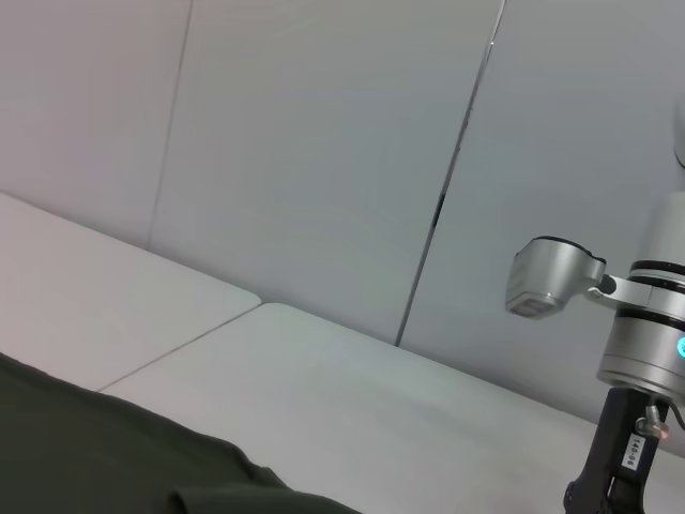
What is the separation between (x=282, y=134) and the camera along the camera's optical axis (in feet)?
2.749

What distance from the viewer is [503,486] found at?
1.916 feet

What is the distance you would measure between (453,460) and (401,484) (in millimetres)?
78

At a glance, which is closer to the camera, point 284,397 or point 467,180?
point 284,397

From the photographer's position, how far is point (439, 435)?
64.3 centimetres

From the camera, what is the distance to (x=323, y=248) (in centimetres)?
85.2

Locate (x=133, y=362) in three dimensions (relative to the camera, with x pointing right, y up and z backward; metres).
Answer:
(-0.193, -0.097, -0.627)

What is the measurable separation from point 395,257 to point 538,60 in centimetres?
28.0

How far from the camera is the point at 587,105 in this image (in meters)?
0.721

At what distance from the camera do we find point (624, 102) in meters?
0.709

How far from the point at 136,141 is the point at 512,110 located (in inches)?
19.78

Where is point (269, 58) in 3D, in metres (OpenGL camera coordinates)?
(-0.083, 0.255, -0.823)

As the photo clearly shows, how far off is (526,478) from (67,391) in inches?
16.31

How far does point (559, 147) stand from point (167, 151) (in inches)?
19.94

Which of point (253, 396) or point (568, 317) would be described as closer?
point (253, 396)

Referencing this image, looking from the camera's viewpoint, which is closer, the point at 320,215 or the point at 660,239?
the point at 660,239

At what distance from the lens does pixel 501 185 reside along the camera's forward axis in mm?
766

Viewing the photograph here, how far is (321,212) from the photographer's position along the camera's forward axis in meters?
0.842

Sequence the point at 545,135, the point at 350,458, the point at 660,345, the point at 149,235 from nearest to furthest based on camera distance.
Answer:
the point at 660,345 → the point at 350,458 → the point at 545,135 → the point at 149,235

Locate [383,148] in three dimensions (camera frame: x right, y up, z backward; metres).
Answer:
(0.060, 0.139, -0.800)

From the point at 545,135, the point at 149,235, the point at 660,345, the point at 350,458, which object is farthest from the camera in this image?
the point at 149,235

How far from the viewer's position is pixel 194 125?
2.870 feet

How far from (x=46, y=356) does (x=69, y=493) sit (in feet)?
0.632
